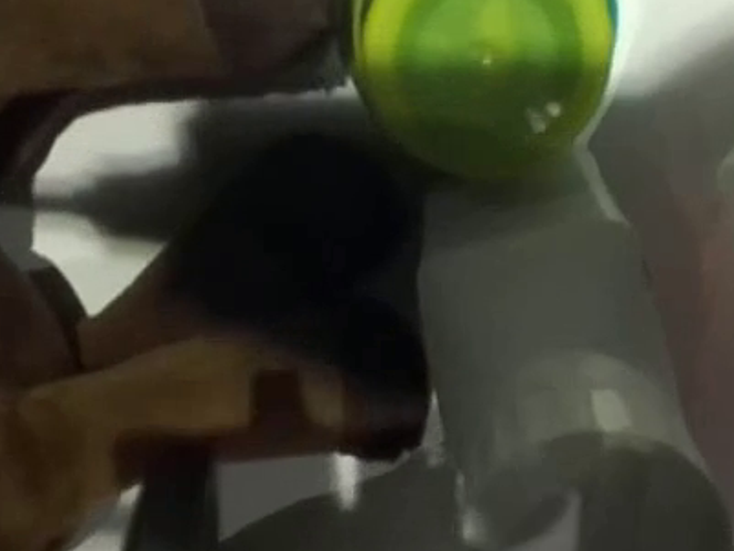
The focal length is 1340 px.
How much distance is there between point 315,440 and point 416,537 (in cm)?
6.7

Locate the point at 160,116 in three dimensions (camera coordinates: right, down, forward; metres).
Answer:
(-0.041, -0.032, 0.267)

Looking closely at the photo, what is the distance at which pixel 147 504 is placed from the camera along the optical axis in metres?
0.139

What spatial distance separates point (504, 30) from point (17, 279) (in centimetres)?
10.0

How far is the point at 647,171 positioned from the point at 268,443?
93 millimetres

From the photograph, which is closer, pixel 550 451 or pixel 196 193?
pixel 550 451

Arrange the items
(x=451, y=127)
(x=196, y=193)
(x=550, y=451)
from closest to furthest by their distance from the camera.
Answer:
(x=550, y=451) < (x=451, y=127) < (x=196, y=193)

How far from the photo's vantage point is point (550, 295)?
19.0cm

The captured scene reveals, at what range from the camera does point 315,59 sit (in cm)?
21.9

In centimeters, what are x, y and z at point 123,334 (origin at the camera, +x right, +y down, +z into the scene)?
(-4.5, 1.1, 24.5)

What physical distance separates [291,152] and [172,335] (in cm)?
4.5

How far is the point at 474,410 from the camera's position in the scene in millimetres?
181

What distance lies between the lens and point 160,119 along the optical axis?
267 millimetres

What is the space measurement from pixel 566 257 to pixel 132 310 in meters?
0.089

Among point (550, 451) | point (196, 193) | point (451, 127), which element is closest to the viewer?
point (550, 451)

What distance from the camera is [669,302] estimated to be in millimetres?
268

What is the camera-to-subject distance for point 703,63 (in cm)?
25.7

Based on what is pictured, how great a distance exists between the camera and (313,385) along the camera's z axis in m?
0.224

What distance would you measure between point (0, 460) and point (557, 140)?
0.345 ft

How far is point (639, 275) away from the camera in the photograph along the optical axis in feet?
0.666

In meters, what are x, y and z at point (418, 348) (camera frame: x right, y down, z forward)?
(0.009, 0.013, 0.232)
